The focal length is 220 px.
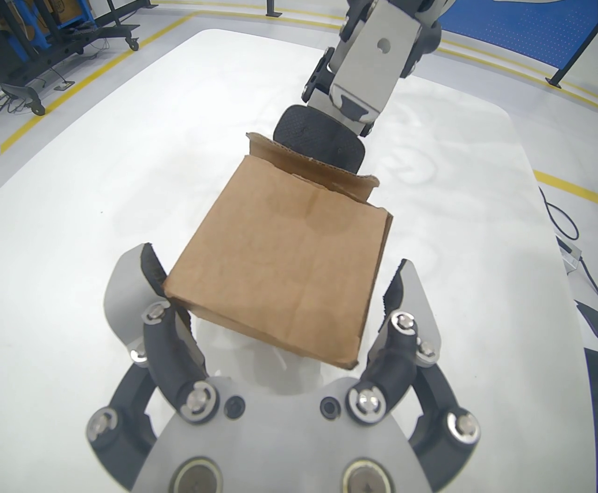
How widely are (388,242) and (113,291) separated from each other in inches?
8.19

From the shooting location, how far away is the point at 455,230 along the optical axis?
0.737ft

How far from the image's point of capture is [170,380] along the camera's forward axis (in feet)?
0.211

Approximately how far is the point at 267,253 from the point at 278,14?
3.160m

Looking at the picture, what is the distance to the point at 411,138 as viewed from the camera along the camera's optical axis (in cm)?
29.2

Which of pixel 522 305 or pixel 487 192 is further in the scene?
pixel 487 192

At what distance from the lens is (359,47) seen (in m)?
0.090

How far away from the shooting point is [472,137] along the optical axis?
0.311 meters

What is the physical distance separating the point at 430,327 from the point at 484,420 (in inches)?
5.35

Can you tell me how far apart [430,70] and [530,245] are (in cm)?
237.1

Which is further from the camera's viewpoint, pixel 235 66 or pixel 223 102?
pixel 235 66

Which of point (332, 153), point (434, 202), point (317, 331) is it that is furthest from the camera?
point (434, 202)

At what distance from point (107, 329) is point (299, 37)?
273.2 centimetres

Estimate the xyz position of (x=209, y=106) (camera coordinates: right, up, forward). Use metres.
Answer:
(-0.101, 0.191, 0.289)

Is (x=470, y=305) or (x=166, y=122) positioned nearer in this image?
(x=470, y=305)

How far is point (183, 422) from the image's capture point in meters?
0.054

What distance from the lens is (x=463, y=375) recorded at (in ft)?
0.521

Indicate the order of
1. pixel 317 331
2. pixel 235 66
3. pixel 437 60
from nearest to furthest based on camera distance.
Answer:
pixel 317 331
pixel 235 66
pixel 437 60

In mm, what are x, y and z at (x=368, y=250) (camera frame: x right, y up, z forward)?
(39, 0, 106)

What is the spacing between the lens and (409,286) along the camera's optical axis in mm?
101

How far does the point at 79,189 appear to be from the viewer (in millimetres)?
210

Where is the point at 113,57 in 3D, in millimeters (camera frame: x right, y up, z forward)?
(-1396, 1567, 1654)

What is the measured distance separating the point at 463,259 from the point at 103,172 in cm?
37.1
